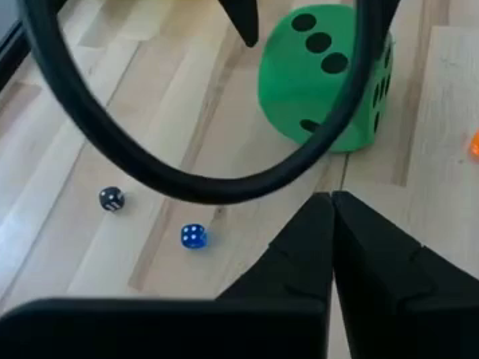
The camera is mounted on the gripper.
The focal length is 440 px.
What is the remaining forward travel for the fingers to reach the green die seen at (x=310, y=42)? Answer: I'd say 19.1cm.
